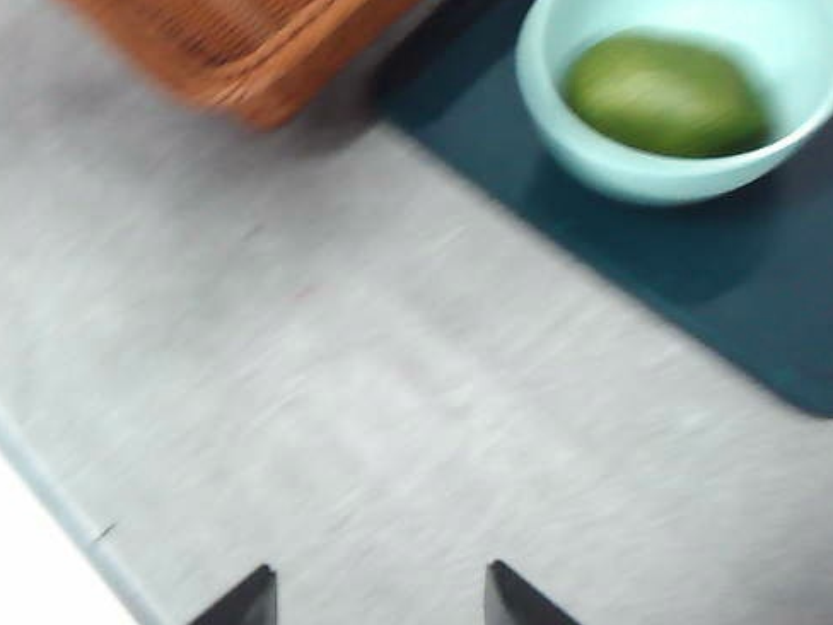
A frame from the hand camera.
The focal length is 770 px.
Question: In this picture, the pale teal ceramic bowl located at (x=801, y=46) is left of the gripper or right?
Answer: Right.

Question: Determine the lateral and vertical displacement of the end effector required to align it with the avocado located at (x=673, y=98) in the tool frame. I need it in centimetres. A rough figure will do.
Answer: Right by 11 cm / up by 7 cm.

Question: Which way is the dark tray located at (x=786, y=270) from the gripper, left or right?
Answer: Right.

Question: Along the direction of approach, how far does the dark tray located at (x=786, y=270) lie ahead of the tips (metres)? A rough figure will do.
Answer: 0.21 m.

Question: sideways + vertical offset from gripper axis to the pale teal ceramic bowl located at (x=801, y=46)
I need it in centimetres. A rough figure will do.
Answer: Right by 17 cm / up by 9 cm.

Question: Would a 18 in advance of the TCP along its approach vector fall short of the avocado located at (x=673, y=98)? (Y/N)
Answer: N.

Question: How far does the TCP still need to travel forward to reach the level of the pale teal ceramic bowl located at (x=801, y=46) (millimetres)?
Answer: 234 mm.

